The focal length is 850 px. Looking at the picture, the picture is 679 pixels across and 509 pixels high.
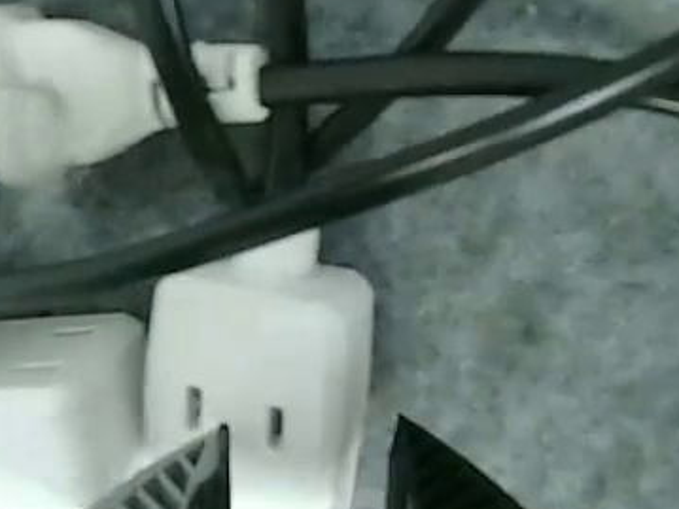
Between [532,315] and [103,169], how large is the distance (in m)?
0.070

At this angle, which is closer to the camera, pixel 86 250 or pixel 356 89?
pixel 356 89

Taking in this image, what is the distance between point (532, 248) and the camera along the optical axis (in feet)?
0.419

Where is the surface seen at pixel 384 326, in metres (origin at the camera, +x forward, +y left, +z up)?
(0.135, -0.007, -0.011)

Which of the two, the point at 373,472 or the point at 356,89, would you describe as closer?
the point at 356,89

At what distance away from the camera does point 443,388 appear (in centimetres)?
13.7

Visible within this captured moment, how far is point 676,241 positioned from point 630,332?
1.5cm

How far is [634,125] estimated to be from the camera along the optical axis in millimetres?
120

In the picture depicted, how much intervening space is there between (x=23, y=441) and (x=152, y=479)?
0.037 metres

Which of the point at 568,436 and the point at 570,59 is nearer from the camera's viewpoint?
the point at 570,59

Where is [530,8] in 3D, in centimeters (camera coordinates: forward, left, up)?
(11.8, -2.5, 3.3)

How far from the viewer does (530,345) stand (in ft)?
0.435

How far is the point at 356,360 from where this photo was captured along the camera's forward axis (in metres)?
0.129

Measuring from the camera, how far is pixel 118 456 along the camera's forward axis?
0.141m

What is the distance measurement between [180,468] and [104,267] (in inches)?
1.13

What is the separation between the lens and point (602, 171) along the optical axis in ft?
0.402

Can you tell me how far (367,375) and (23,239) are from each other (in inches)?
2.34

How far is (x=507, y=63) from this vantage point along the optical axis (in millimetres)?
114

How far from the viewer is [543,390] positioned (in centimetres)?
13.5

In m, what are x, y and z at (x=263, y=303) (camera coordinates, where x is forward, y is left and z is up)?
(0.126, 0.011, -0.007)

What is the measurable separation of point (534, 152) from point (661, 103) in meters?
0.017
